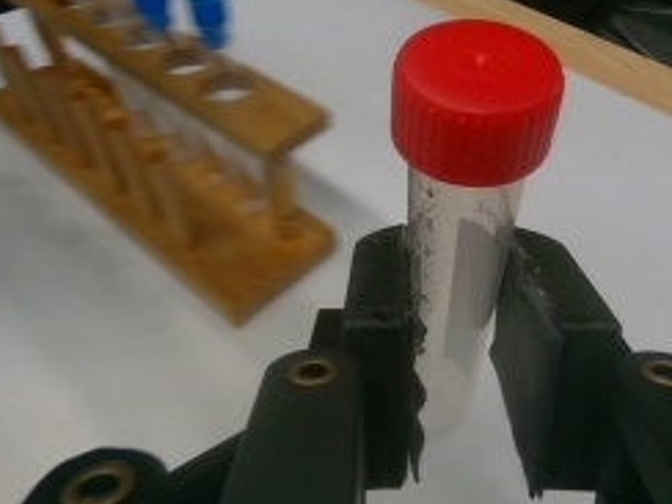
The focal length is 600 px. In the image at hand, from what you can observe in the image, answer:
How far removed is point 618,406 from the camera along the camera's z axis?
0.214ft

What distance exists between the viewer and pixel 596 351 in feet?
0.224

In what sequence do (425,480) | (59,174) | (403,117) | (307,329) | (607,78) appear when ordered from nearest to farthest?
(403,117), (425,480), (307,329), (59,174), (607,78)

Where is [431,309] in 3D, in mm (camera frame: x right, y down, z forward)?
(13, 8, 83)

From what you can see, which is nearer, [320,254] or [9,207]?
[320,254]

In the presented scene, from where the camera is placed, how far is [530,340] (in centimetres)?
7.7

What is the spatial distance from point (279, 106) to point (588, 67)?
12.50 inches

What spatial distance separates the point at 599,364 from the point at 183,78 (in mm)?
238

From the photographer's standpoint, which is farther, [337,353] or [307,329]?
[307,329]

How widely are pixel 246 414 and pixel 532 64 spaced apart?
219 millimetres

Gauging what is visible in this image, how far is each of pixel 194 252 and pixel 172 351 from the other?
0.048m

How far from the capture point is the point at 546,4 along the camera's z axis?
58.58 inches

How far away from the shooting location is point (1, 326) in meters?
0.287

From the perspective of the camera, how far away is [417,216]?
0.072m

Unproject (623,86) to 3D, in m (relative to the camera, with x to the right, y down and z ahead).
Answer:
(0.222, -0.127, 0.439)

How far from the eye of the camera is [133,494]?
5.7cm

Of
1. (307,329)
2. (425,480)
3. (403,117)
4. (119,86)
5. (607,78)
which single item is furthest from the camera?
(607,78)

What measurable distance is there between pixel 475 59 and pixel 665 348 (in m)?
0.254

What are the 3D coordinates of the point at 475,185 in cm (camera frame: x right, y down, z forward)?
(1.5, -0.7, 6.2)

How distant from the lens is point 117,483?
0.060m

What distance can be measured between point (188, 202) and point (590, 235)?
213mm

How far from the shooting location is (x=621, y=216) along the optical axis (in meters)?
0.319
